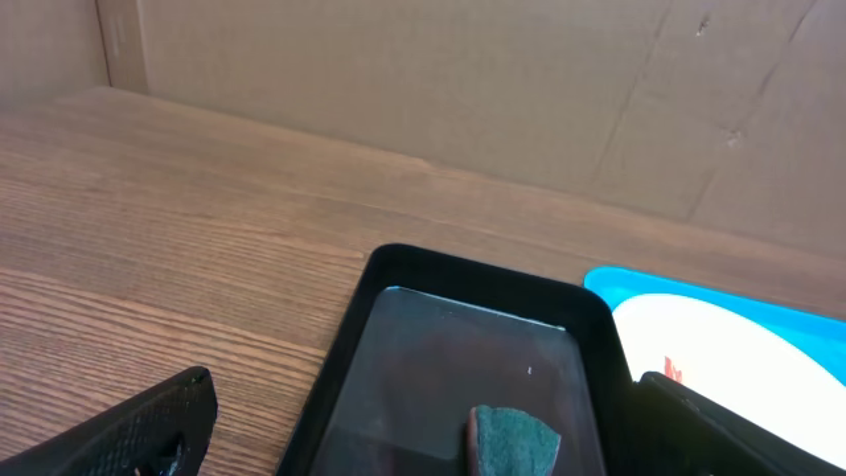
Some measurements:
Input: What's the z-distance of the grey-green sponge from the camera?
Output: 23 cm.
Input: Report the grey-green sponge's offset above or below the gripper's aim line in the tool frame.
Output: Down 13 cm.
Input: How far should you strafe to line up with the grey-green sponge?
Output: Right 5 cm.
